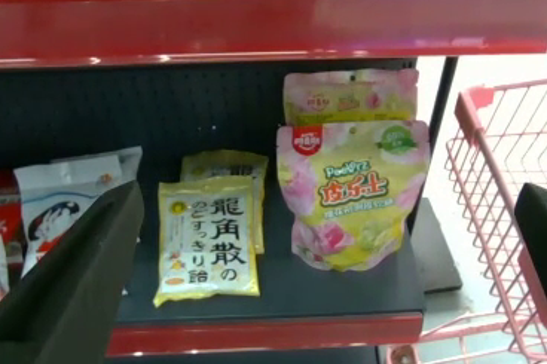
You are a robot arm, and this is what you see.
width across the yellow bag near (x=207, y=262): 121 mm
